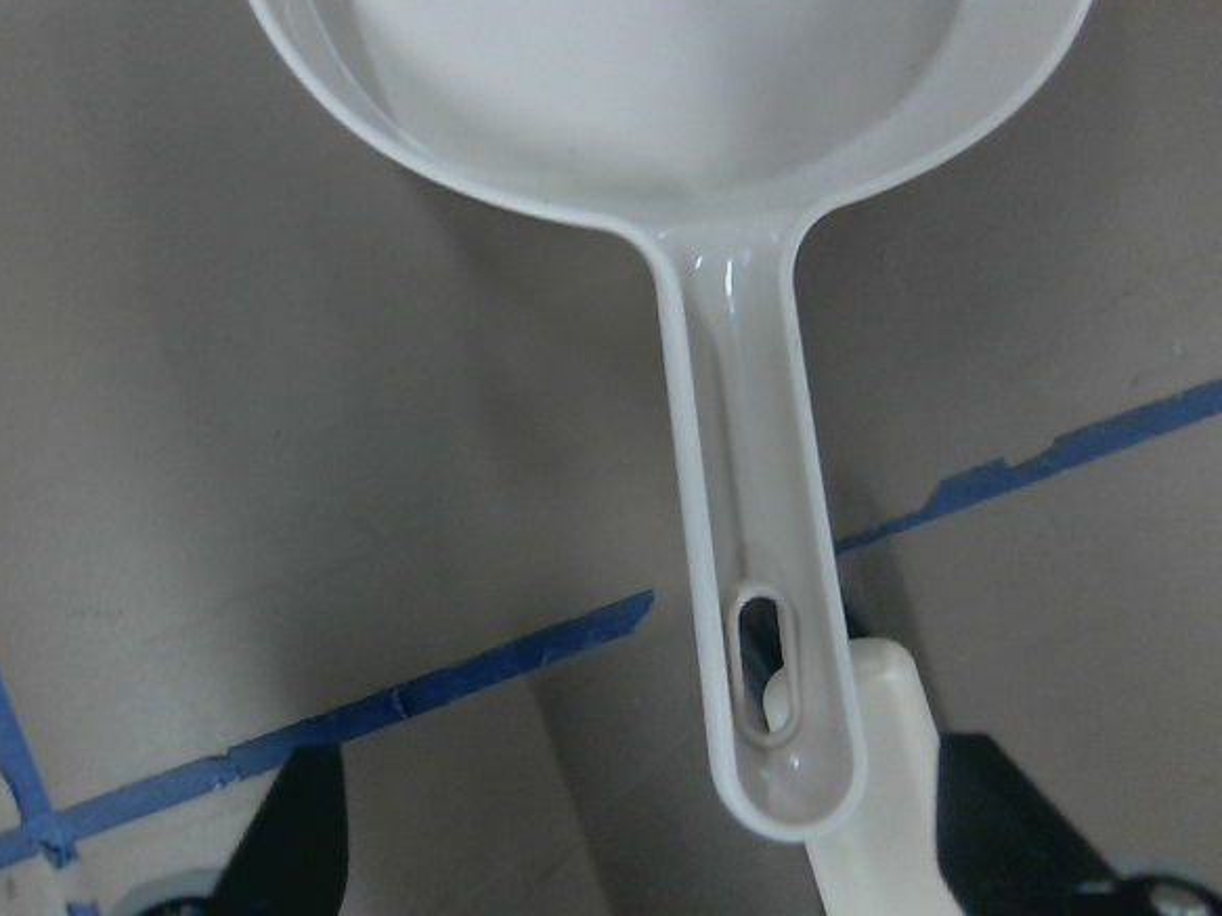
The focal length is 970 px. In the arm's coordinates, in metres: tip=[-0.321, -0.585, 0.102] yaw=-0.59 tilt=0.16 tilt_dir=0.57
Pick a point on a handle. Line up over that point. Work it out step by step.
Handle: pixel (753, 506)
Going straight down, the gripper lands at: (577, 628)
Offset right in the picture ≈ 0.034 m
Offset up in the picture ≈ 0.039 m
Picture right, in the arm's axes = (cos(yaw), sin(yaw)) = (cos(-0.59), sin(-0.59)) = (0.831, -0.556)
Picture up, in the arm's axes = (-sin(yaw), cos(yaw)) = (0.556, 0.831)
Move = offset right * picture right + offset up * picture up = 0.034 * (0.831, -0.556) + 0.039 * (0.556, 0.831) = (0.050, 0.014) m
Target = tip + move = (-0.321, -0.585) + (0.050, 0.014) = (-0.271, -0.571) m
Distance to move = sqrt(0.050^2 + 0.014^2) = 0.052 m
Lined up already (within 0.02 m)? 0.052 >= 0.02, so no
